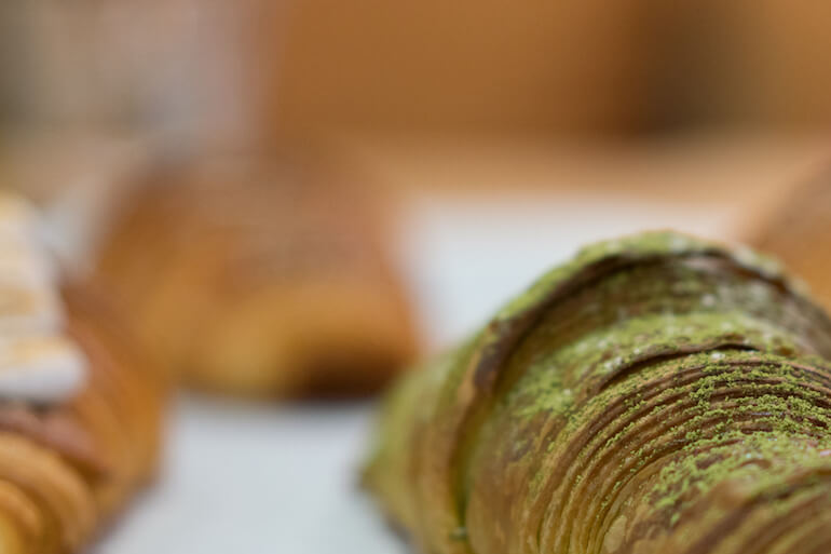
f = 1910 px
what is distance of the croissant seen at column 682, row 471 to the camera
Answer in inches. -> 13.6
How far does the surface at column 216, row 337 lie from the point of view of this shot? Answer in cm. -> 64.3
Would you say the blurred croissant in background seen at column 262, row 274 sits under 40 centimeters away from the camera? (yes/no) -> No
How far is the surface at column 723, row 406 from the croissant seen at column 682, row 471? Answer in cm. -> 1.8
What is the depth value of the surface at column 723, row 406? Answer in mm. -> 355
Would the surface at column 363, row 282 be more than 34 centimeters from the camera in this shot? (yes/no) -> Yes
